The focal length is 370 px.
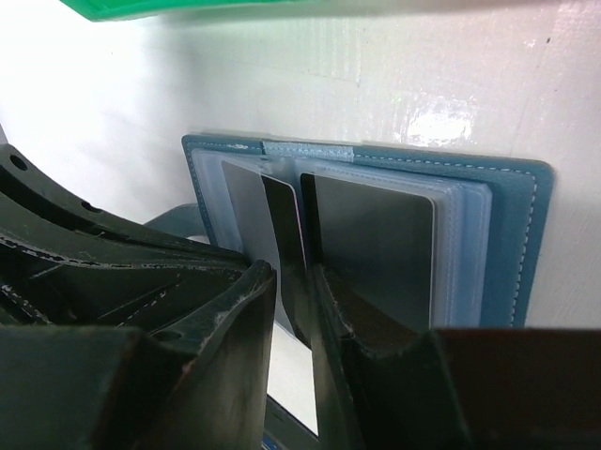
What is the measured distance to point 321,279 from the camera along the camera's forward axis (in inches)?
4.50

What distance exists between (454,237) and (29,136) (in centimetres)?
45.6

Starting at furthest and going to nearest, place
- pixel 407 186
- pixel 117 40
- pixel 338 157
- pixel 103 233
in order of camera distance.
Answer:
pixel 117 40
pixel 103 233
pixel 338 157
pixel 407 186

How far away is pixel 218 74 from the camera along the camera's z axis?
15.6 centimetres

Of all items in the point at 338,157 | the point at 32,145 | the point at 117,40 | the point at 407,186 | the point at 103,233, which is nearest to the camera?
the point at 407,186

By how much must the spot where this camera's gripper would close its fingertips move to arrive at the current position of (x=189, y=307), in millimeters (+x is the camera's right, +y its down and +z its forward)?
(-49, 22, 25)

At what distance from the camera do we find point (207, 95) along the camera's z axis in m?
0.166

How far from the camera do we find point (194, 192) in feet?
0.625

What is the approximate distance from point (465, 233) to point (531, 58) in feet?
0.149

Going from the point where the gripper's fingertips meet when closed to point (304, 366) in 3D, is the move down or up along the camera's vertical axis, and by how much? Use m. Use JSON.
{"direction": "down", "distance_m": 0.062}

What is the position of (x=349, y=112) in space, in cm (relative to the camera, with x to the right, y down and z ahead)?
(1.7, -3.6, 12.1)

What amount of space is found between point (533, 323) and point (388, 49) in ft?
0.297

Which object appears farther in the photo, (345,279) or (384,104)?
(345,279)

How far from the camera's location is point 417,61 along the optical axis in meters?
0.101

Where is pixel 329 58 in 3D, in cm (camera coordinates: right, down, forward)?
(1.0, -5.3, 11.8)

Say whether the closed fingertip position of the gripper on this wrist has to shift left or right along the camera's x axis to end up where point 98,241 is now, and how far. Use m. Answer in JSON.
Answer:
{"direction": "left", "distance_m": 0.077}

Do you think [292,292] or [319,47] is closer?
[319,47]

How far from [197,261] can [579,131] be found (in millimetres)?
144

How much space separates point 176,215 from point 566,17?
0.190m

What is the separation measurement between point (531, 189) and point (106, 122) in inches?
9.96

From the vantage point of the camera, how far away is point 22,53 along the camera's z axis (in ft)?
1.008

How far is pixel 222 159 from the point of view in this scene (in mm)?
162

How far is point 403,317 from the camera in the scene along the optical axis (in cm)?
12.7

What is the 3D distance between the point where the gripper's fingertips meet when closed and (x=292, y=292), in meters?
0.019

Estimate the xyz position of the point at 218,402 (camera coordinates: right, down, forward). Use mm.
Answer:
(-12, 27, 55)

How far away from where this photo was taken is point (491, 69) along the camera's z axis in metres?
0.090

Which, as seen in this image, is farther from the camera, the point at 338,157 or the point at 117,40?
the point at 117,40
